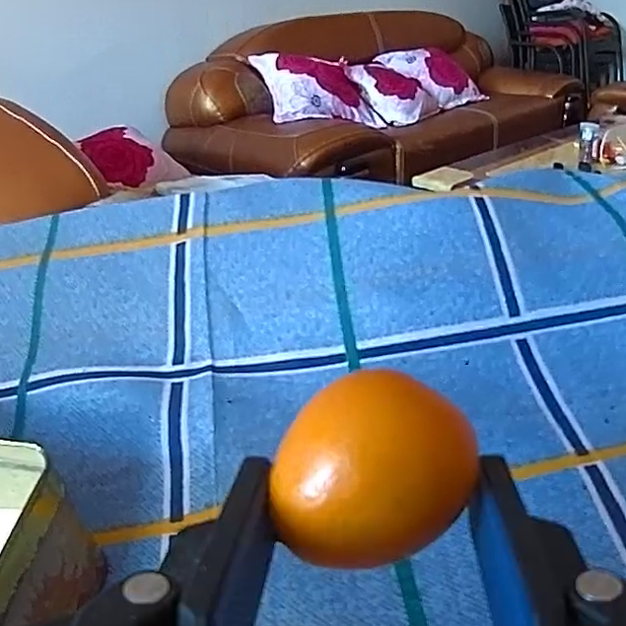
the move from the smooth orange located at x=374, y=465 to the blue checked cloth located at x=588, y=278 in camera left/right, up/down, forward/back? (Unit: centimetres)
right 10.6, then up 4.5, then forward 18.8
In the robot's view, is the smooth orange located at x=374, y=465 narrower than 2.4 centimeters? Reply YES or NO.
NO
